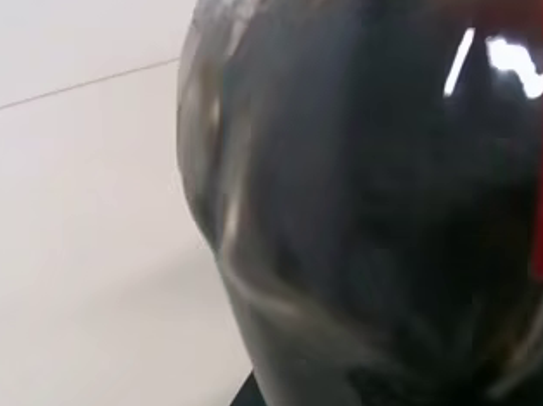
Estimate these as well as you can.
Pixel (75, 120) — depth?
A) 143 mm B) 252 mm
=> B)
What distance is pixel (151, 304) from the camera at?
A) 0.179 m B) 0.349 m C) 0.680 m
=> A)
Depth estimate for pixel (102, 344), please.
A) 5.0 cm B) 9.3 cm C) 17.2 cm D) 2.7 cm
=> C)
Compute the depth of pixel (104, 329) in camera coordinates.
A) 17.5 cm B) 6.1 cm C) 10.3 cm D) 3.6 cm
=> A)
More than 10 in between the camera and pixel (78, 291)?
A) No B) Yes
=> A)
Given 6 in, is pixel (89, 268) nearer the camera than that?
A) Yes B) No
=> B)
